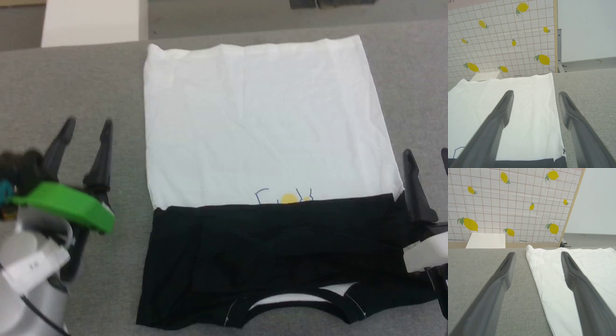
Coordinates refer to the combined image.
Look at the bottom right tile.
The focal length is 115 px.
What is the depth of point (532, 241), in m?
0.94
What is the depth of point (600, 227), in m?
1.25
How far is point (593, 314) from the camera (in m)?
0.07
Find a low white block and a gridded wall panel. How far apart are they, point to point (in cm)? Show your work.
Low white block: at (486, 240), depth ≈ 74.0 cm
Gridded wall panel: at (477, 202), depth ≈ 68.4 cm
Offset across the image ≈ 22.7 cm
Depth offset = 74.0 − 68.4 = 5.6 cm
Distance = √(offset across the image² + depth offset²) = √(22.7² + 5.6²) = 23.4 cm
